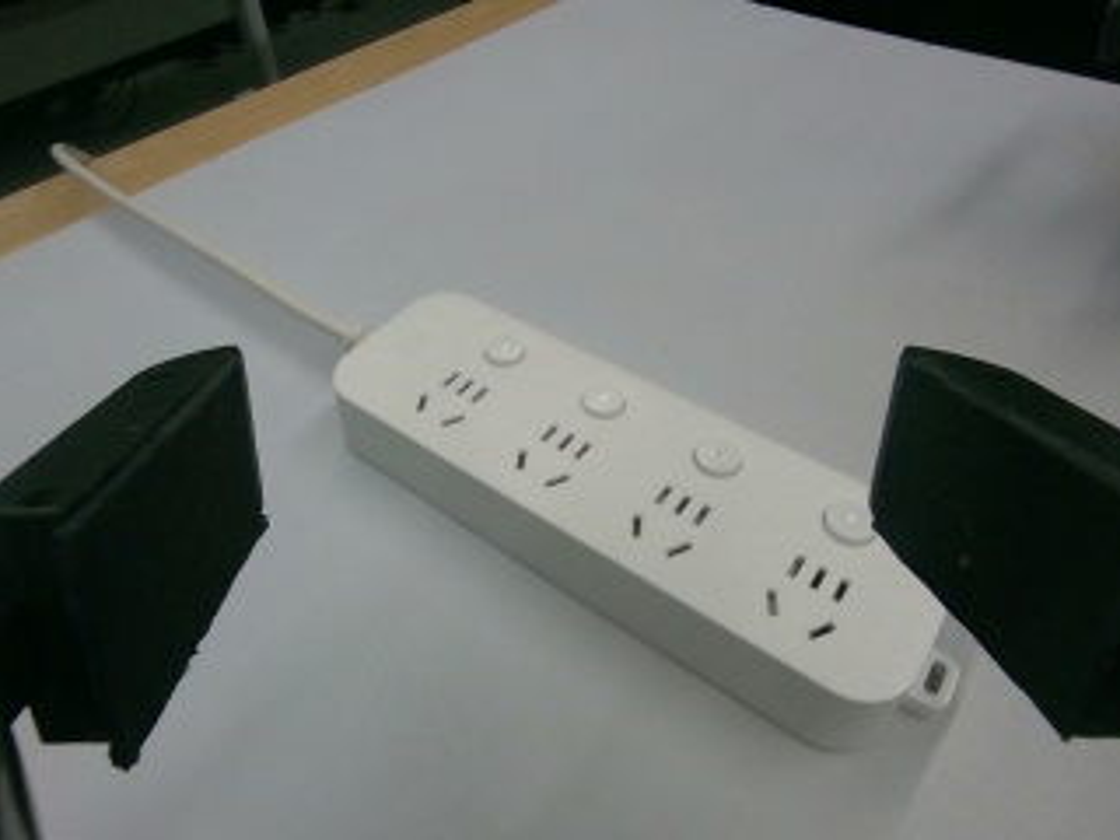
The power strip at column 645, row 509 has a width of 7.2 cm.
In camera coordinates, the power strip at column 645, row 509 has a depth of 22.4 cm.
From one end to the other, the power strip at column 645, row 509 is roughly 21.4 cm.
